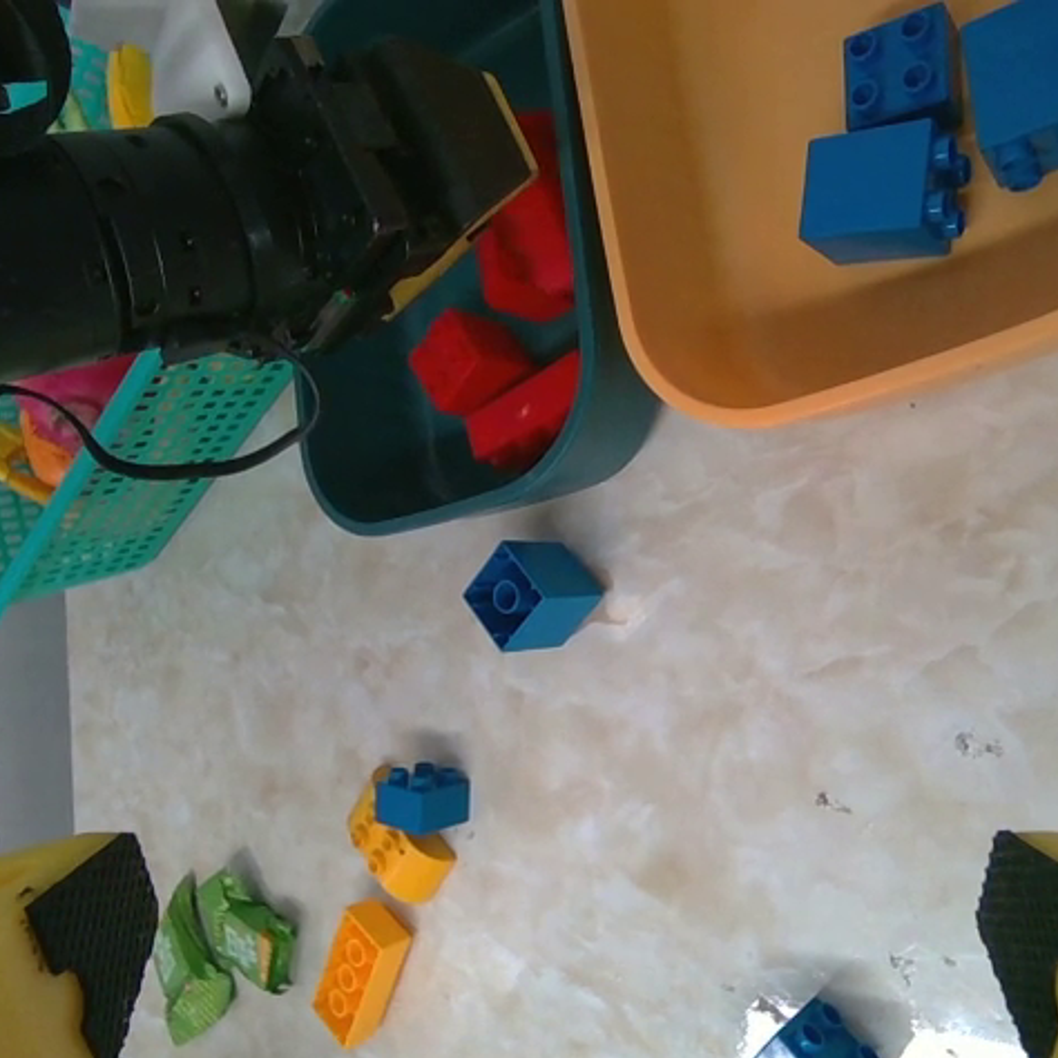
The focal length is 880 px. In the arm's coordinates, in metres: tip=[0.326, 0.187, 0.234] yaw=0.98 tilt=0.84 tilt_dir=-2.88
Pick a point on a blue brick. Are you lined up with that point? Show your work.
Blue brick: at (880, 195)
Where the gripper would land if lowered vertically: (1038, 696)
Error right in the image ≈ -0.030 m
Error up in the image ≈ 0.150 m
Image right, in the arm's axes = (cos(yaw), sin(yaw)) = (cos(0.98), sin(0.98)) = (0.557, 0.830)
Image up, in the arm's axes = (-sin(yaw), cos(yaw)) = (-0.830, 0.557)
Move = error right × image right + error up × image up = -0.030 × (0.557, 0.830) + 0.150 × (-0.830, 0.557) = (-0.141, 0.059) m
Target = tip + move = (0.326, 0.187) + (-0.141, 0.059) = (0.185, 0.246) m
Length of the move = √((-0.141)² + 0.059²) = 0.153 m
Lined up (within 0.02 m)? 0.153 ≥ 0.02, so no
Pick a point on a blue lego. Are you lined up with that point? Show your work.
Blue lego: at (1034, 54)
Where the gripper would land if lowered vertically: (1038, 696)
Error right in the image ≈ 0.014 m
Error up in the image ≈ 0.179 m
Image right, in the arm's axes = (cos(yaw), sin(yaw)) = (cos(0.98), sin(0.98)) = (0.557, 0.830)
Image up, in the arm's axes = (-sin(yaw), cos(yaw)) = (-0.830, 0.557)
Move = error right × image right + error up × image up = 0.014 × (0.557, 0.830) + 0.179 × (-0.830, 0.557) = (-0.141, 0.111) m
Target = tip + move = (0.326, 0.187) + (-0.141, 0.111) = (0.185, 0.298) m
Length of the move = √((-0.141)² + 0.111²) = 0.179 m
Lined up (within 0.02 m)? 0.179 ≥ 0.02, so no
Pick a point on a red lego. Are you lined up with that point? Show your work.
Red lego: at (467, 358)
Where the gripper would land if lowered vertically: (1038, 696)
Error right in the image ≈ -0.199 m
Error up in the image ≈ 0.129 m
Image right, in the arm's axes = (cos(yaw), sin(yaw)) = (cos(0.98), sin(0.98)) = (0.557, 0.830)
Image up, in the arm's axes = (-sin(yaw), cos(yaw)) = (-0.830, 0.557)
Move = error right × image right + error up × image up = -0.199 × (0.557, 0.830) + 0.129 × (-0.830, 0.557) = (-0.218, -0.093) m
Target = tip + move = (0.326, 0.187) + (-0.218, -0.093) = (0.108, 0.094) m
Length of the move = √((-0.218)² + (-0.093)²) = 0.237 m
Lined up (within 0.02 m)? 0.237 ≥ 0.02, so no
